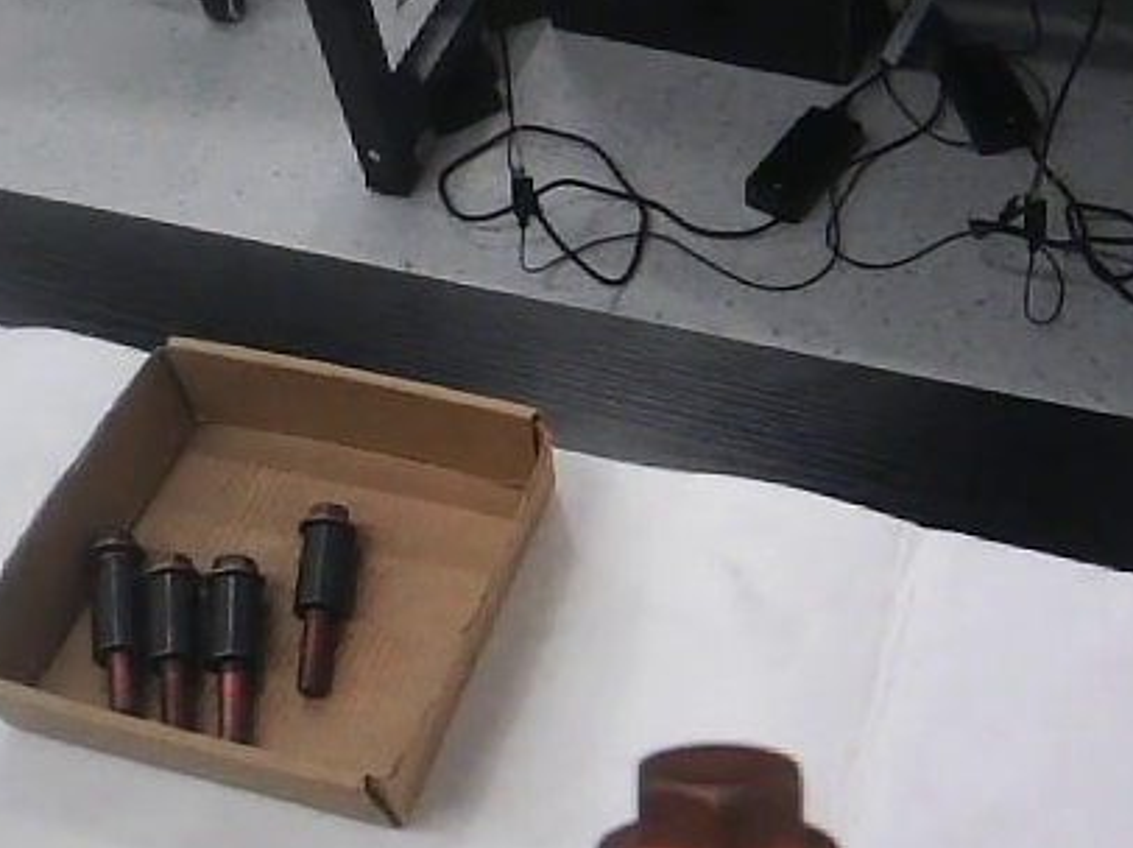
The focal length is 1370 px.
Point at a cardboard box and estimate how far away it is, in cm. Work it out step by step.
Position in the image: (456, 617)
Endpoints: (43, 506), (490, 625)
Size in pixels = sqrt((490 - 43)^2 + (625 - 506)^2) = 463 px
Real size ≈ 16.7 cm
Depth = focal length * real size / size in pixels = 1370 * 16.7 / 463 = 49.4 cm
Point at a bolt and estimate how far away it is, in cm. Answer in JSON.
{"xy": [721, 815], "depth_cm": 10.7}
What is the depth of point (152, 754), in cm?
46.1
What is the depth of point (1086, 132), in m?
1.67
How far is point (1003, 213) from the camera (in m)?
1.60
